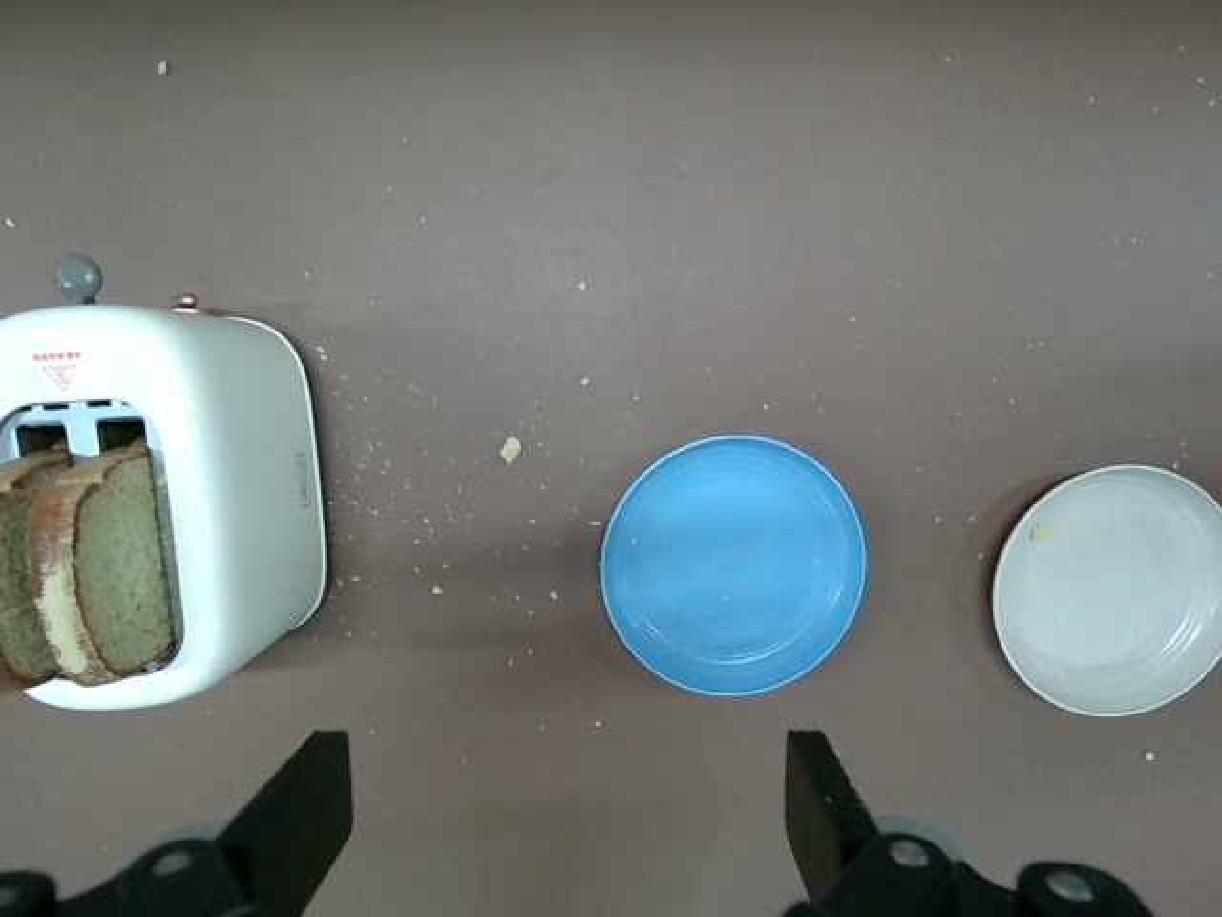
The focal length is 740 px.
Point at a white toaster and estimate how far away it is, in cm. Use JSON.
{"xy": [241, 495], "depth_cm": 42.1}
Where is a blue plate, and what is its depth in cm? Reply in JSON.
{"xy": [734, 566], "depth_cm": 56.6}
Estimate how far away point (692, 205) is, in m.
0.541
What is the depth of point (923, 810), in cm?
59.8
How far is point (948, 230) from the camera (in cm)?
54.9
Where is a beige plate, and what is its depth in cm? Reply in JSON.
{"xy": [1110, 589], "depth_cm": 57.8}
